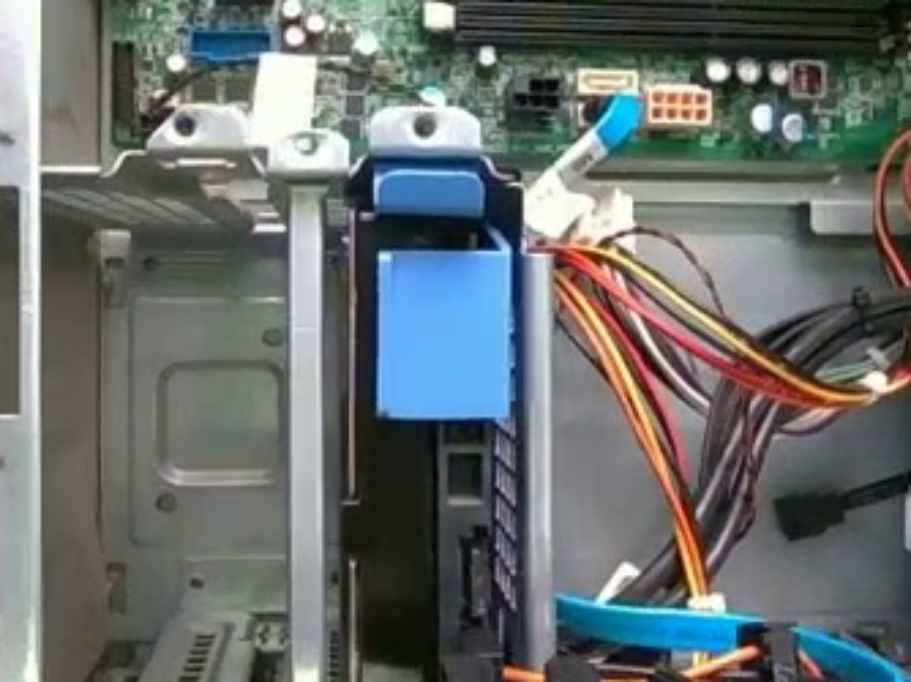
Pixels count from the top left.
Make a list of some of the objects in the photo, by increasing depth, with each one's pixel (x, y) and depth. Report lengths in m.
- colored wire bundle: [705, 334], 0.262 m
- black RAM slot: [500, 17], 0.303 m
- black RAM slot: [522, 34], 0.304 m
- black RAM slot: [511, 31], 0.304 m

